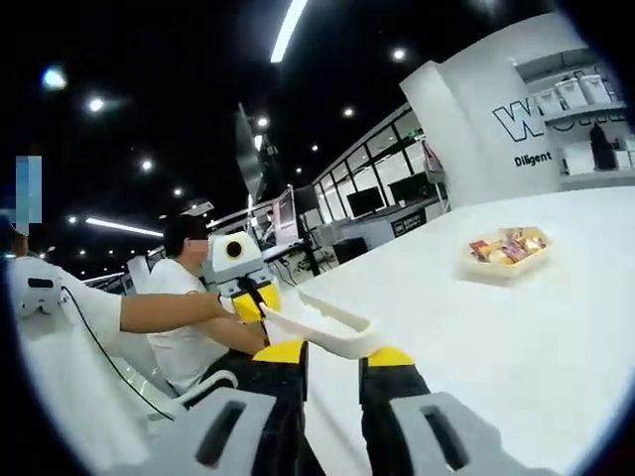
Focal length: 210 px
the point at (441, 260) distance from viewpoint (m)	0.5
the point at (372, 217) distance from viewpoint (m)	2.7
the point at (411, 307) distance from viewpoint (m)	0.3
